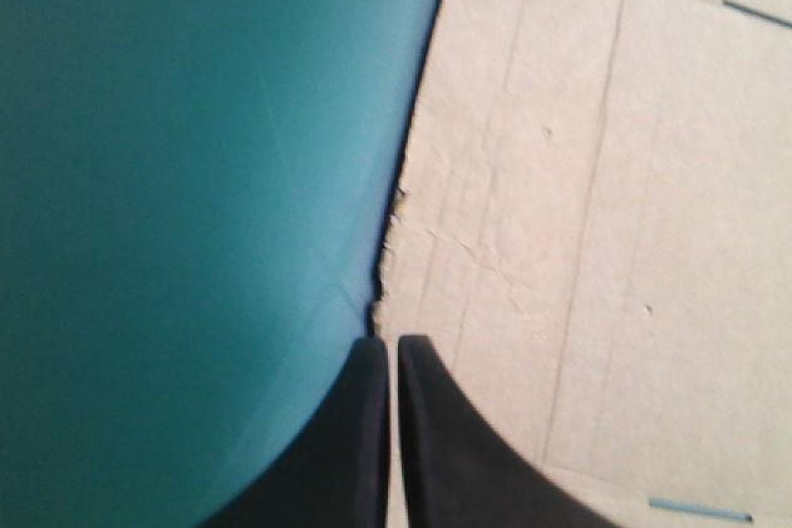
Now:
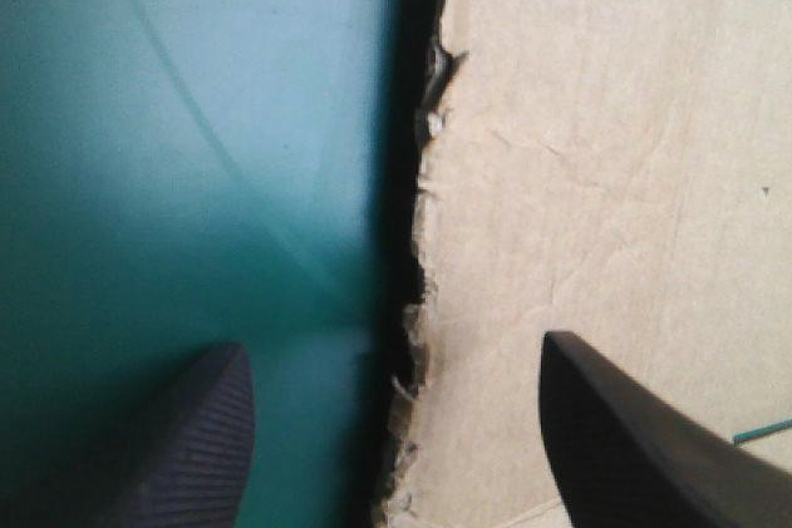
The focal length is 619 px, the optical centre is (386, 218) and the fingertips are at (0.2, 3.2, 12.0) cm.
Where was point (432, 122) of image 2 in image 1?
[392, 218]
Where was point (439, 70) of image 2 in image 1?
[398, 198]
